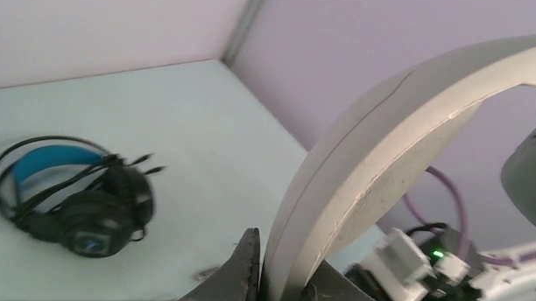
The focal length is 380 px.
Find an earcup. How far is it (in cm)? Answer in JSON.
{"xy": [126, 185], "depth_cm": 53.4}
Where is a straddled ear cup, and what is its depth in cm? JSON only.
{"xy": [95, 218], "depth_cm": 48.7}
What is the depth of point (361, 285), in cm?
34.2
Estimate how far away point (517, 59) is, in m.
0.078
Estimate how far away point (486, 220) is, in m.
0.819
